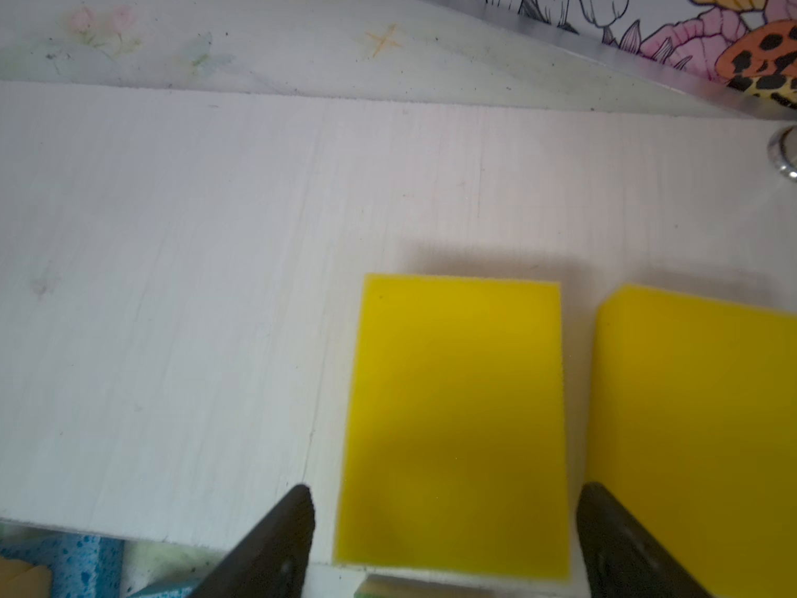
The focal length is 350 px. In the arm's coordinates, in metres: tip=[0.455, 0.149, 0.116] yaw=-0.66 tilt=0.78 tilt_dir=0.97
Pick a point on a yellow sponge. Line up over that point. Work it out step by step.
Yellow sponge: at (454, 481)
Spot straight below the gripper: (444, 495)
Error right in the image ≈ 0.003 m
Error up in the image ≈ 0.004 m
Image right, in the arm's axes = (cos(yaw), sin(yaw)) = (cos(-0.66), sin(-0.66)) = (0.790, -0.613)
Image up, in the arm's axes = (-sin(yaw), cos(yaw)) = (0.613, 0.790)
Move = error right × image right + error up × image up = 0.003 × (0.790, -0.613) + 0.004 × (0.613, 0.790) = (0.005, 0.001) m
Target = tip + move = (0.455, 0.149) + (0.005, 0.001) = (0.460, 0.150) m
Distance to move = √(0.005² + 0.001²) = 0.005 m
Lined up already (within 0.02 m)? 0.005 < 0.02, so yes
